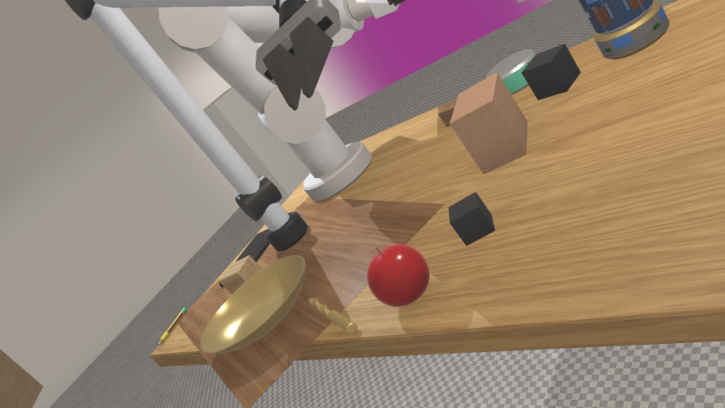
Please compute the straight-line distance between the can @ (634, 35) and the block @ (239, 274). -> Measured in 3D, the distance from the can @ (634, 35) to the block @ (239, 274) is 63.0 centimeters.
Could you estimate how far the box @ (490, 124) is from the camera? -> The range from the camera to the box @ (490, 124) is 68.2 centimeters.
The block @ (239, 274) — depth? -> The z-distance from the camera to the block @ (239, 274) is 87.7 centimeters.
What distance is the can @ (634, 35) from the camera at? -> The depth of the can @ (634, 35) is 71.3 centimeters.
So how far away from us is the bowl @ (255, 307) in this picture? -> The bowl @ (255, 307) lies at roughly 82.4 centimeters from the camera.
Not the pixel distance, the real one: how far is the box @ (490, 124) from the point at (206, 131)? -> The direct distance between the box @ (490, 124) and the point at (206, 131) works out to 44.1 centimeters.
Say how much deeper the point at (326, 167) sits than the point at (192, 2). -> From the viewpoint, the point at (326, 167) is farther than the point at (192, 2) by approximately 26.3 centimeters.
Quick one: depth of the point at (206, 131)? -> The depth of the point at (206, 131) is 88.8 centimeters.
